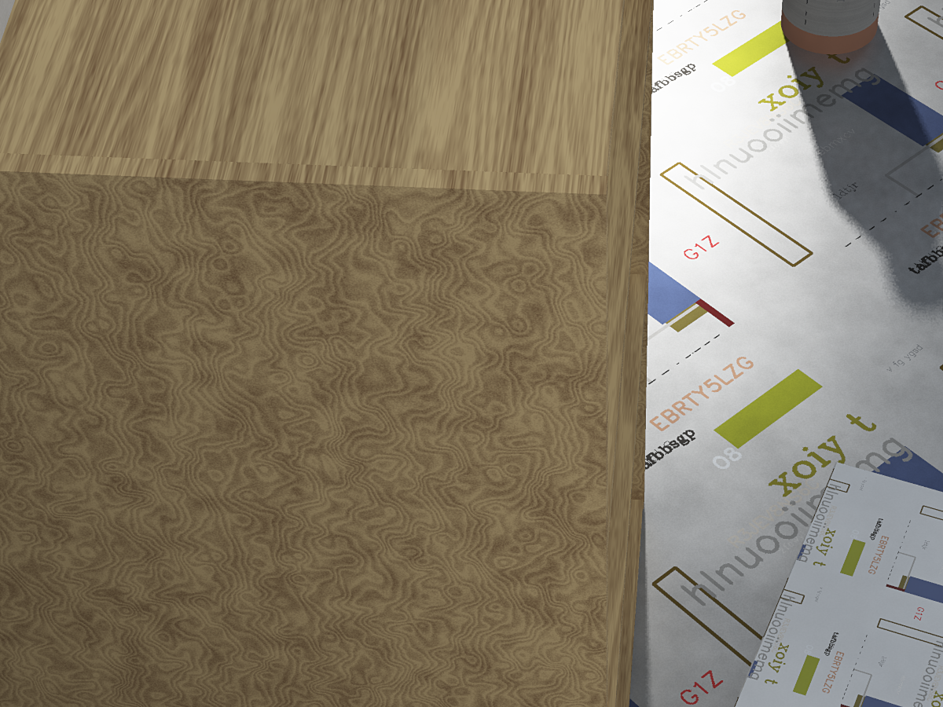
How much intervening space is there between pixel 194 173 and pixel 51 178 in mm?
42

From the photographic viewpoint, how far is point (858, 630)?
42.90 inches

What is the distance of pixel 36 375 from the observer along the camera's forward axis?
0.715 meters

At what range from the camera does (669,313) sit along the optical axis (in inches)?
52.34

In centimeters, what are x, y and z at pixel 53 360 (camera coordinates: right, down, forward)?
(-13.2, 0.2, 70.9)

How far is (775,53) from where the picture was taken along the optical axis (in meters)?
1.491

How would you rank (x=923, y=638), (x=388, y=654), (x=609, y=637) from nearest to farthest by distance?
(x=388, y=654) < (x=609, y=637) < (x=923, y=638)

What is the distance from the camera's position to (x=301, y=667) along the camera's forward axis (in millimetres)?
816

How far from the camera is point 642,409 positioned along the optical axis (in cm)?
116.9

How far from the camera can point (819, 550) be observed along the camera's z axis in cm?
112.5

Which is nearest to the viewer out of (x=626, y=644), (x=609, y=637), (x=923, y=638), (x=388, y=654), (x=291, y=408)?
(x=291, y=408)

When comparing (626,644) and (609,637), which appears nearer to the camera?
(609,637)

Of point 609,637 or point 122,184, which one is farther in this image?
point 609,637

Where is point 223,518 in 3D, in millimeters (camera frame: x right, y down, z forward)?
(-83, 55, 758)

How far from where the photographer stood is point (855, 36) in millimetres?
1480

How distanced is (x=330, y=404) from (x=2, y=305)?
0.347ft

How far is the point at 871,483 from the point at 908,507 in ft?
0.076

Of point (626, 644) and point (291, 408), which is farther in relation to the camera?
point (626, 644)

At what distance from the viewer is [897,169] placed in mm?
1407

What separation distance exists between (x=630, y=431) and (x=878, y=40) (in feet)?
1.846

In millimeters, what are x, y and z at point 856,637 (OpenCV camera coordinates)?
(185, 137, 1087)

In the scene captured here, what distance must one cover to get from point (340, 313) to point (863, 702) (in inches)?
18.72

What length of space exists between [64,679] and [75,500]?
0.353 feet
